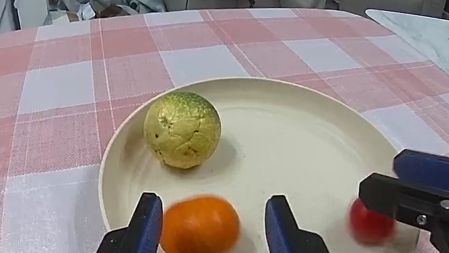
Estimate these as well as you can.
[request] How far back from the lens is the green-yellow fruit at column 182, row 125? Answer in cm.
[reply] 22.4
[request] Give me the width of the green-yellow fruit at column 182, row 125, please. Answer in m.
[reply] 0.053
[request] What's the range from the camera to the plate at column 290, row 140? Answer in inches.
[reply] 11.2
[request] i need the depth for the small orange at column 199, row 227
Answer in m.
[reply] 0.170
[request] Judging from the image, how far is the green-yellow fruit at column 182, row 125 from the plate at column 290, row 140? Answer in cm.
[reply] 10.7
